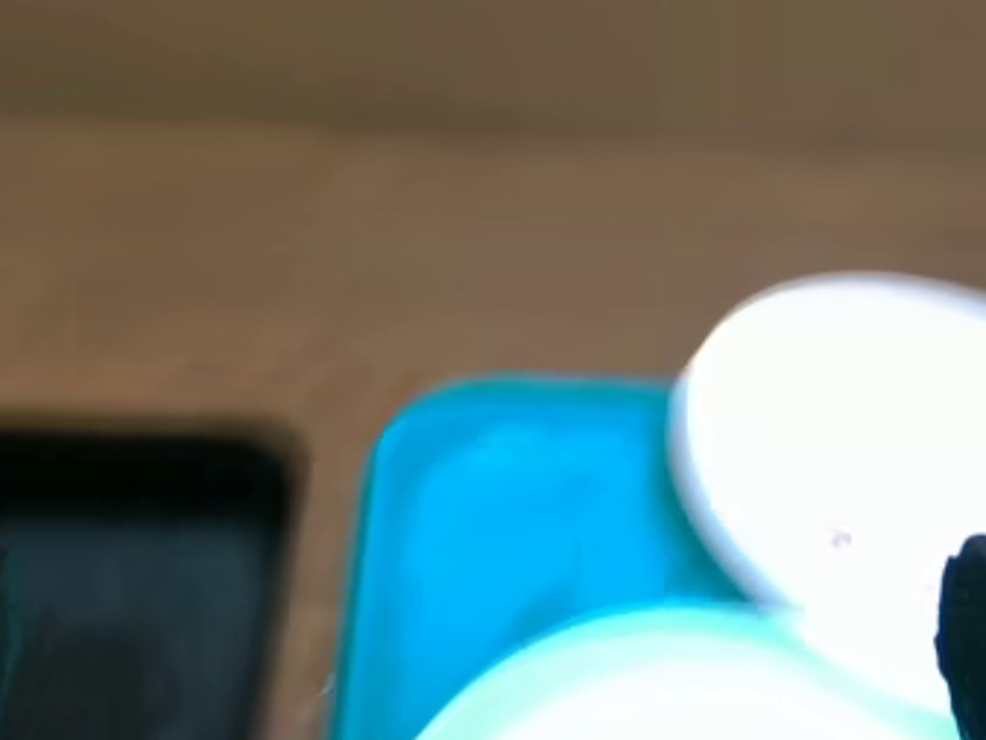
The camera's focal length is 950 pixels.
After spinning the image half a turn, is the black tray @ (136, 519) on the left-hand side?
no
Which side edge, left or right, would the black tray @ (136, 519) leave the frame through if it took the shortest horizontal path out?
left
